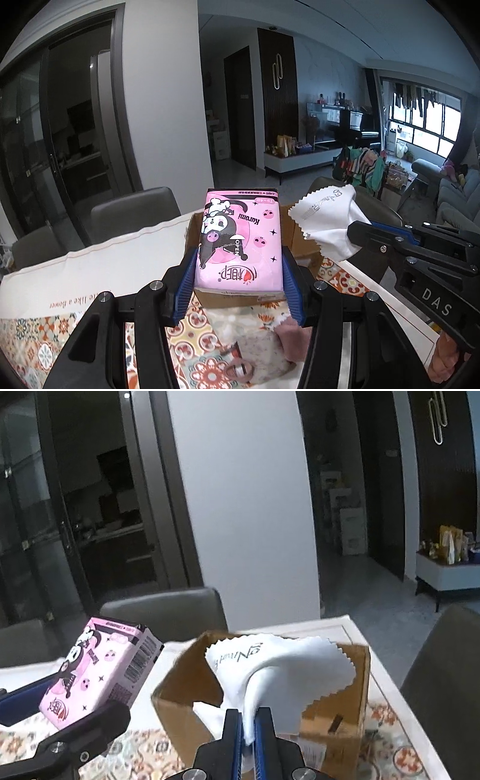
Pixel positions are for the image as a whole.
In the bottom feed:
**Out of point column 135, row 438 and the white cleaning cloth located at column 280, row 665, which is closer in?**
the white cleaning cloth located at column 280, row 665

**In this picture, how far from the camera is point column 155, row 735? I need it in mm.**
roughly 438 mm

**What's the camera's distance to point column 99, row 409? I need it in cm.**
roughly 290.6 cm

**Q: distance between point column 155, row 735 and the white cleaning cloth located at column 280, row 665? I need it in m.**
roughly 0.412 m

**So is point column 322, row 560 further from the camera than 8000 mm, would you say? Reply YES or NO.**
NO

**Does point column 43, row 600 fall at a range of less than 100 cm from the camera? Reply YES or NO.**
NO

